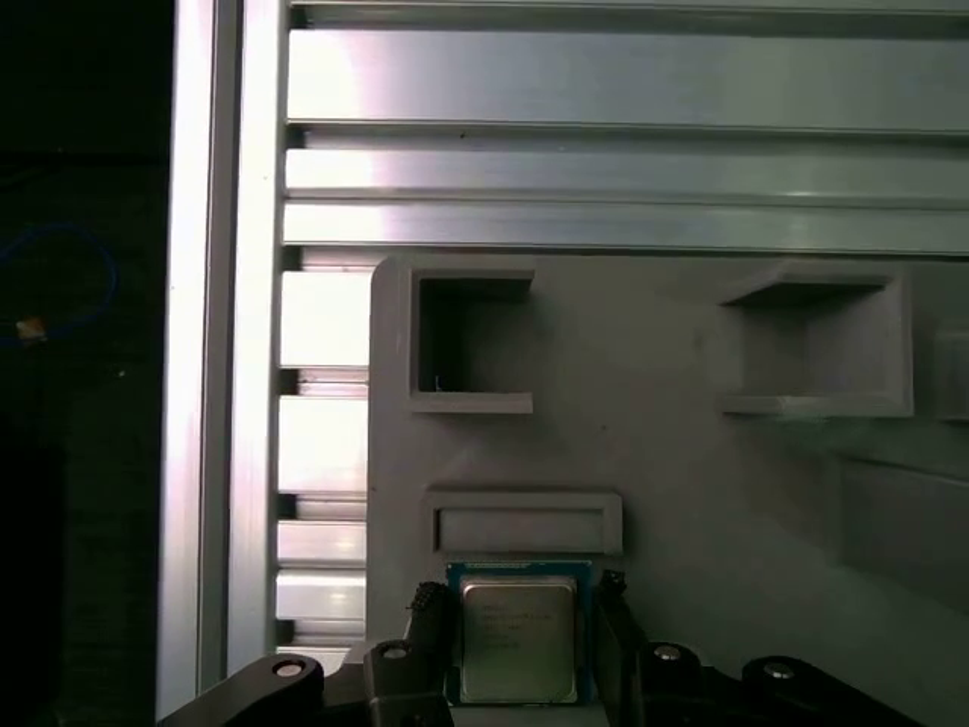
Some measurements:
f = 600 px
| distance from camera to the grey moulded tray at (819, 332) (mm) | 175 |
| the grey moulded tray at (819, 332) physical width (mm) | 49 |
